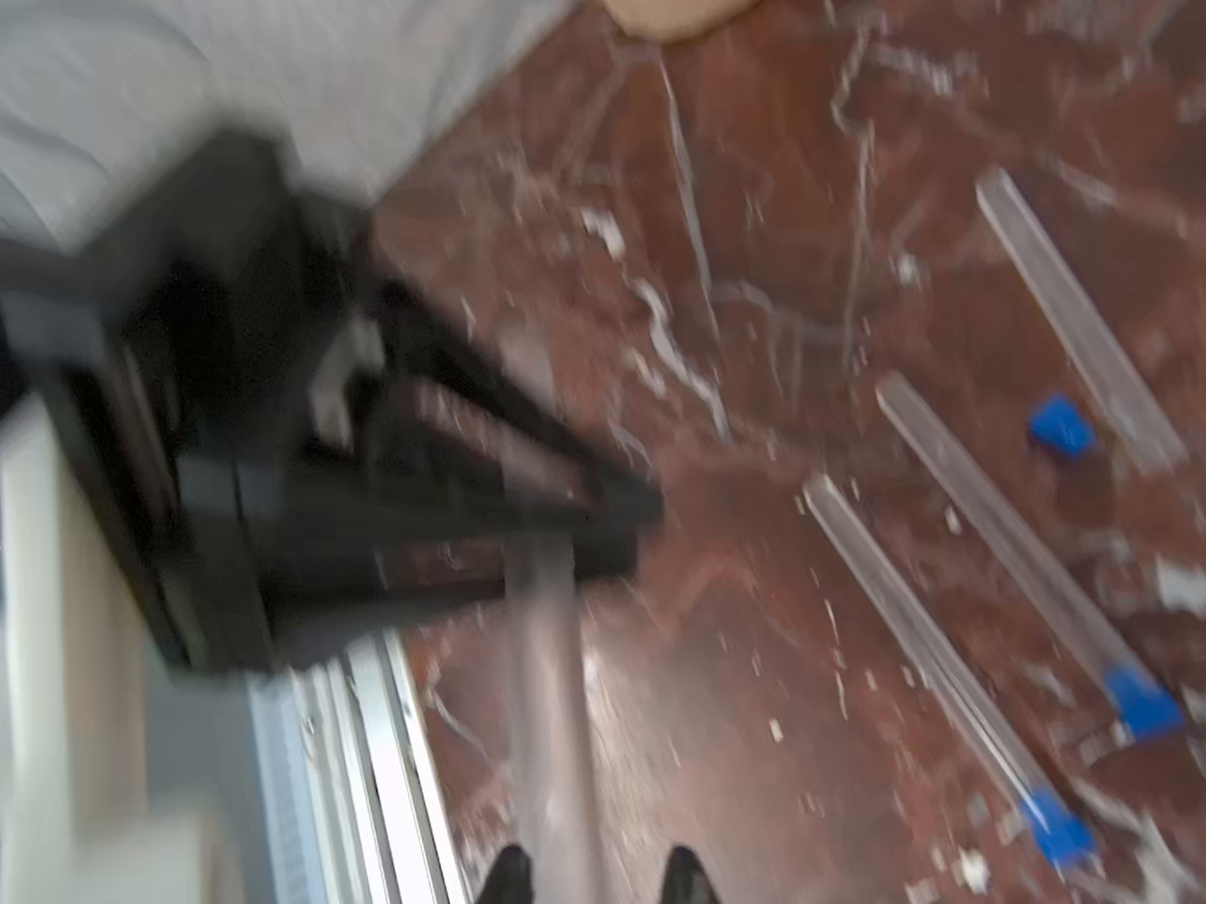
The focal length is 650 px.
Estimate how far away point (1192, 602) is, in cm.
23.6
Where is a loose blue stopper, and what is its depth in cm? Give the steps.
Pixel: (1064, 430)
Edge pixels: (1038, 406), (1087, 455)
Size in pixels = √((1087 - 1038)² + (455 - 406)²) = 69 px
Physical size ≈ 2.6 cm
Depth = focal length × physical size / size in pixels = 650 × 2.6 / 69 = 24.5 cm
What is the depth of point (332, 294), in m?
0.128
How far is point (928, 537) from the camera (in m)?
0.282
